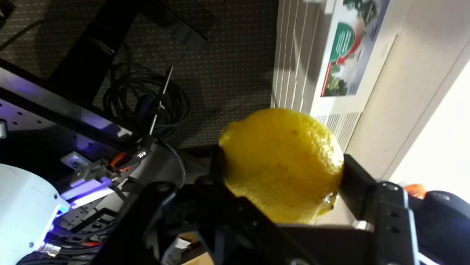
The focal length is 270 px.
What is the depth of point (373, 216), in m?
0.097
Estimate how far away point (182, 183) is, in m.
0.541
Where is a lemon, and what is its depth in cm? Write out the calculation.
Position in the image: (284, 157)
Endpoints: (228, 125), (335, 199)
Span in the image = sqrt((335 - 228)^2 + (199 - 125)^2) = 130 px
True span ≈ 7.1 cm
Distance = focal length * true span / span in the image = 270 * 7.1 / 130 = 14.7 cm
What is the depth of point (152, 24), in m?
1.078
